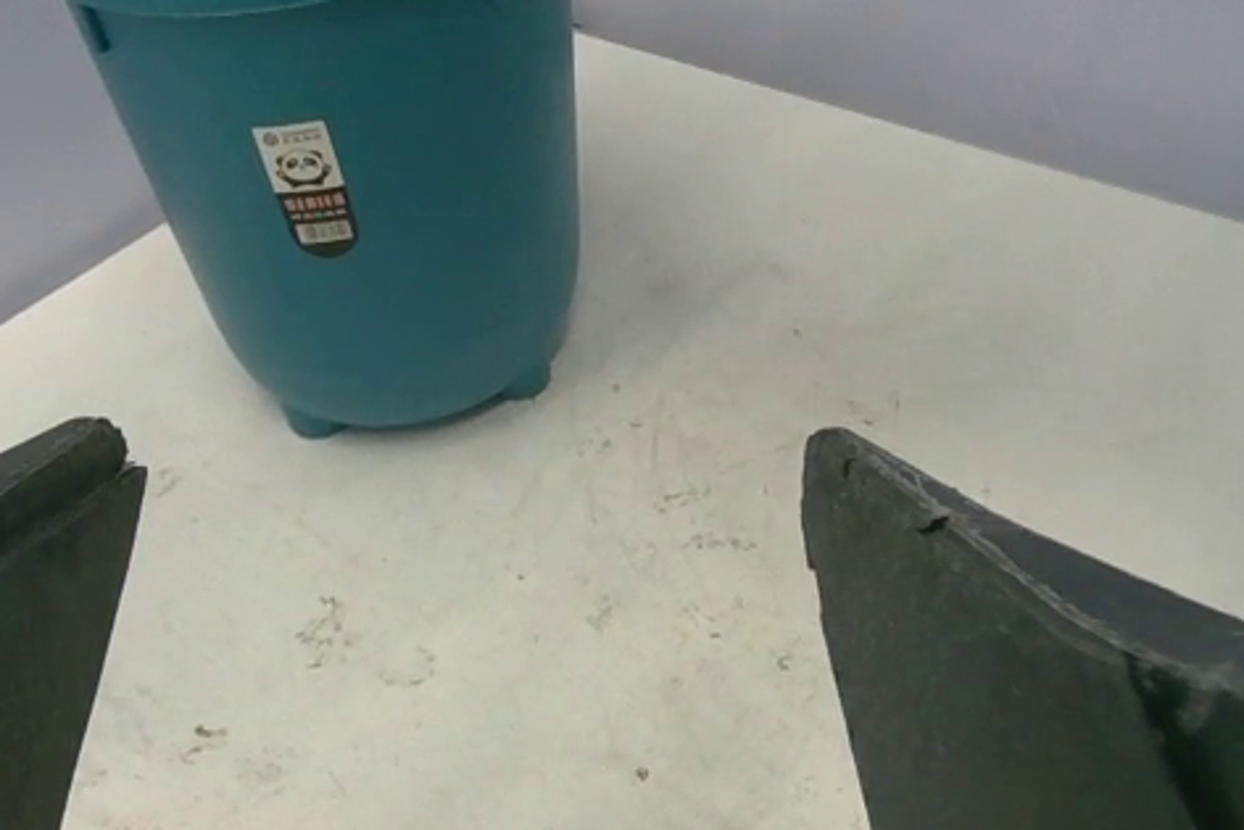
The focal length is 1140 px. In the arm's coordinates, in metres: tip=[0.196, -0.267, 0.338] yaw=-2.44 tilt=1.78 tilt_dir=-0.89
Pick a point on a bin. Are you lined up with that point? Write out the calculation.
Bin: pixel (404, 264)
Spot straight below the gripper: below the image
Error right in the image ≈ -0.063 m
Error up in the image ≈ 0.307 m
Image right, in the arm's axes = (cos(yaw), sin(yaw)) = (cos(-2.44), sin(-2.44)) = (-0.764, -0.645)
Image up, in the arm's axes = (-sin(yaw), cos(yaw)) = (0.645, -0.764)
Move = error right × image right + error up × image up = -0.063 × (-0.764, -0.645) + 0.307 × (0.645, -0.764) = (0.246, -0.194) m
New position = tip + move = (0.196, -0.267) + (0.246, -0.194) = (0.442, -0.461) m
Distance to move = √(0.246² + (-0.194)²) = 0.313 m
Lined up (within 0.02 m)? 0.313 ≥ 0.02, so no
